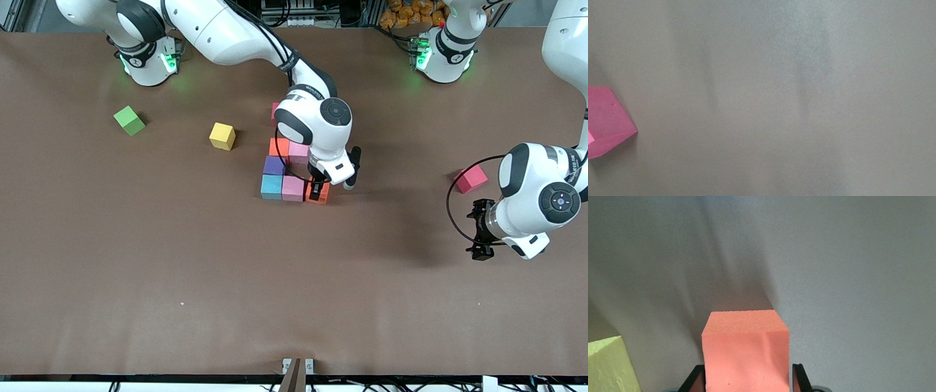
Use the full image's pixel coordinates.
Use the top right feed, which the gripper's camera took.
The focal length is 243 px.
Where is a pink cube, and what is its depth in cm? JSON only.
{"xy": [597, 130], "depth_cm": 23.0}
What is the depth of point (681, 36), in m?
0.259
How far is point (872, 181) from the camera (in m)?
0.262
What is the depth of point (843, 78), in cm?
25.0
